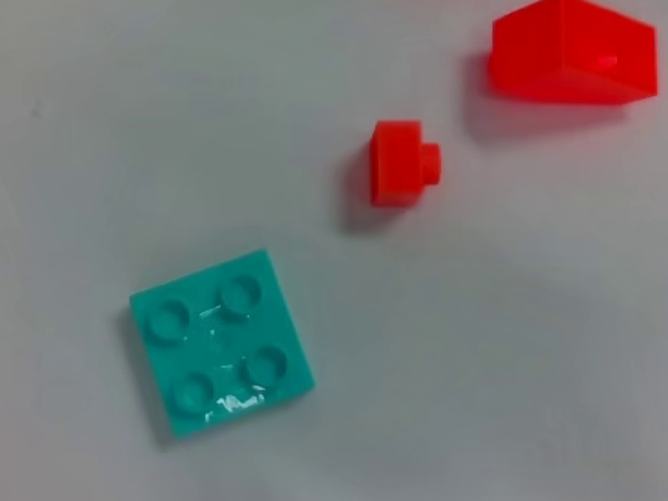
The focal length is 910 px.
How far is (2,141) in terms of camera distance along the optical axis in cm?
20.3

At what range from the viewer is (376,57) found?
0.209 m

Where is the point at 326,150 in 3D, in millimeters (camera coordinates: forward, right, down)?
(206, -2, -23)

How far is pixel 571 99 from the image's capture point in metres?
0.205

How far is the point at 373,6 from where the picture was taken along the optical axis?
211 millimetres

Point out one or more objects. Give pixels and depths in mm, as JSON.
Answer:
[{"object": "teal block", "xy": [222, 360], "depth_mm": 191}, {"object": "red wedge", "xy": [574, 48], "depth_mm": 188}]

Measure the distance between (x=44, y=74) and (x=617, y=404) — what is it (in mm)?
146

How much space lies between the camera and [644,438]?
0.656 feet

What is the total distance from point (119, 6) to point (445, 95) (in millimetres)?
77

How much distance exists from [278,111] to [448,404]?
75 millimetres

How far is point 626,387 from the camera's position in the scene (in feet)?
0.660

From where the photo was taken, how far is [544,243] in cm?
20.5

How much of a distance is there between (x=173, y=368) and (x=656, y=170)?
0.114 meters

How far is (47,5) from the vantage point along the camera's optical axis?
8.18 inches

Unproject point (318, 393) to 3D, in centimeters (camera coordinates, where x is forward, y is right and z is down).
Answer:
(19.8, -0.3, 3.1)
